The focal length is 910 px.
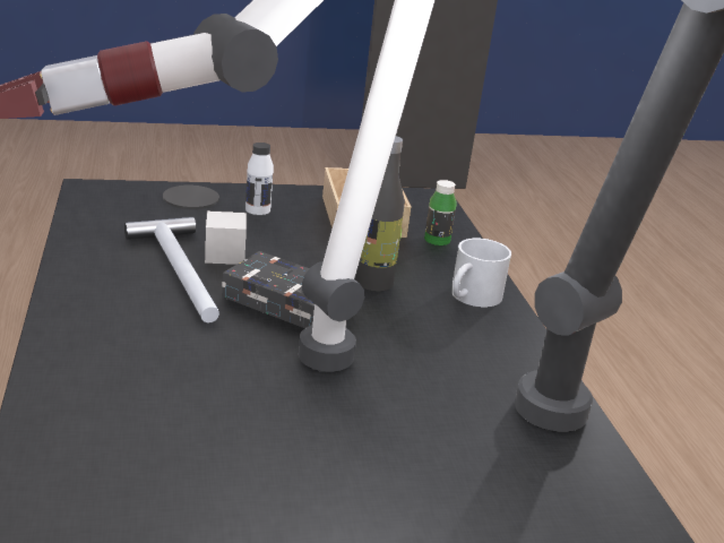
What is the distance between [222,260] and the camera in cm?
139.2

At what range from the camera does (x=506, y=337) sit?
1.28m

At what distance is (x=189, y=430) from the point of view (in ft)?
3.36

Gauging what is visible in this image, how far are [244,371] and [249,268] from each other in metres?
0.21

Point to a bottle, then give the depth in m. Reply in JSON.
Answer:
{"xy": [441, 214], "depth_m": 1.512}

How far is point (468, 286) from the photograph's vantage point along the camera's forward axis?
1.35 metres

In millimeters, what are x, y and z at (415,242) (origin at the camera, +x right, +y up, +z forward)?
(91, 49, 1538)

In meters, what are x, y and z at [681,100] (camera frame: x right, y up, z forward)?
(0.311, 0.167, 0.887)

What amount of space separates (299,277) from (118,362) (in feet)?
0.95

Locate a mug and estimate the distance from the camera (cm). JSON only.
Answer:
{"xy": [479, 274], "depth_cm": 133.5}

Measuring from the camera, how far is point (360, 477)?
98.2 cm

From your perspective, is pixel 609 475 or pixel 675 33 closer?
pixel 675 33

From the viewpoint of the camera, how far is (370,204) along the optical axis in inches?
42.69

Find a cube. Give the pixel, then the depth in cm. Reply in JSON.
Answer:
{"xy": [225, 238], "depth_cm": 137.5}

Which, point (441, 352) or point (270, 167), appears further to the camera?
point (270, 167)

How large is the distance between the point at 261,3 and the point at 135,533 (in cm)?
51.4

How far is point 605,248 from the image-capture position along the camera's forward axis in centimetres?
98.9

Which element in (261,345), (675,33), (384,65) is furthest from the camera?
(261,345)

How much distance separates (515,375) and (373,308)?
0.774ft

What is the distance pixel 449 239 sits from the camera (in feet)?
5.07

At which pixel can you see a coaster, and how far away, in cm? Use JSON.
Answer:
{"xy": [190, 197], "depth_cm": 159.8}
